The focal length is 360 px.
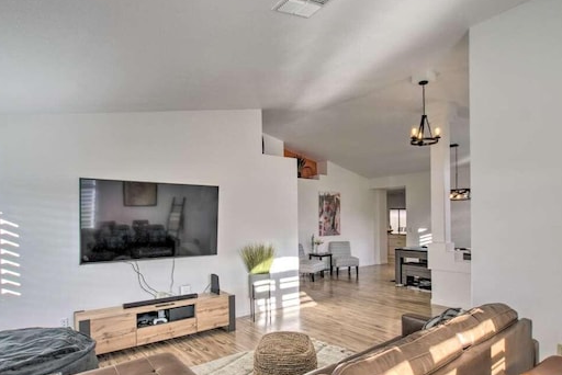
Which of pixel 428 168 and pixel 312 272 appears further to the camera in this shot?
pixel 428 168

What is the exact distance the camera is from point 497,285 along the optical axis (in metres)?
3.30

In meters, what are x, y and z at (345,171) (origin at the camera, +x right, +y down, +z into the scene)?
(1.74, -0.42, 9.74)

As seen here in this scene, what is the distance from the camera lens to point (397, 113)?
6112mm

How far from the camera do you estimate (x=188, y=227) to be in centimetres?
463

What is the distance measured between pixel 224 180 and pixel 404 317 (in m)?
3.06

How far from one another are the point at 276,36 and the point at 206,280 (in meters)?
3.22

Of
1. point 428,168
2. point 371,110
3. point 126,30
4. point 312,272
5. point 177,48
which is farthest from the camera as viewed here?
point 428,168

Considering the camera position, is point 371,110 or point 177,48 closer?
point 177,48

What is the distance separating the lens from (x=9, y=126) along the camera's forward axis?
372 cm

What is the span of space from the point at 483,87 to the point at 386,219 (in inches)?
297

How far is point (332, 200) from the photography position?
937 cm

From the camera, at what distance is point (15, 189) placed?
12.2 ft

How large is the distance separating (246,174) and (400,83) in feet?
8.24

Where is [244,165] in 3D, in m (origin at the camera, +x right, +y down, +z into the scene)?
(-0.53, -0.32, 5.31)

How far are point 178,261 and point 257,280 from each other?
44.7 inches

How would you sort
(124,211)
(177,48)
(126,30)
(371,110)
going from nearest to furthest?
(126,30) → (177,48) → (124,211) → (371,110)

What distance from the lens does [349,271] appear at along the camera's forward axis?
8208 millimetres

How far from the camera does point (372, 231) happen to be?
10.3 m

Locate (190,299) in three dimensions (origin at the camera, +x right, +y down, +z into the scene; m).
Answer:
(-1.07, 1.34, 4.27)

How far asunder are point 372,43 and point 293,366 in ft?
9.80

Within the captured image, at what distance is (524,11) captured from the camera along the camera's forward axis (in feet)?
10.5
